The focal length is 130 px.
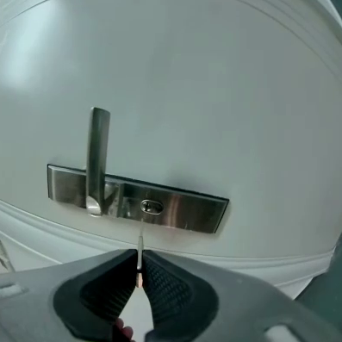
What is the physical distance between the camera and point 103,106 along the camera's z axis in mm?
163

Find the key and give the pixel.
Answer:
(140, 253)

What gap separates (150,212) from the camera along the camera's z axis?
7.58 inches

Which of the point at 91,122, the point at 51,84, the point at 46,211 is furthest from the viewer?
the point at 46,211

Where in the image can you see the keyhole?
(151, 207)

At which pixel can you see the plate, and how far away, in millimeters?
(195, 213), 202 millimeters

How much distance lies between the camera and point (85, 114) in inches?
6.35

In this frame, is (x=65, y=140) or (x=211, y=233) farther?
(x=211, y=233)

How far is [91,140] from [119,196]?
9.8 centimetres

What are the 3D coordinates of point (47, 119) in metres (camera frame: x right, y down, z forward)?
(-0.197, -0.093, 0.152)

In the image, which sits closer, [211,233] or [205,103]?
[205,103]

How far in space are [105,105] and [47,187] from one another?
181mm

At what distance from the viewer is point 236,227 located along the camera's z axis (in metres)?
0.225

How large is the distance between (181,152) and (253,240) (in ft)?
0.779

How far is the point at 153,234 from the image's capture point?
0.691ft

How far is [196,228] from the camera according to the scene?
0.688ft

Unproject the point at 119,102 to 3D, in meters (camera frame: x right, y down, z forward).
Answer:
(-0.067, -0.099, 0.165)

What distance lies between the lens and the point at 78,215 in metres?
0.188

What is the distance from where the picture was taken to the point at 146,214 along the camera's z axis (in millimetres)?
192

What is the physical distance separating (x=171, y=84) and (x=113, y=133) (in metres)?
0.107
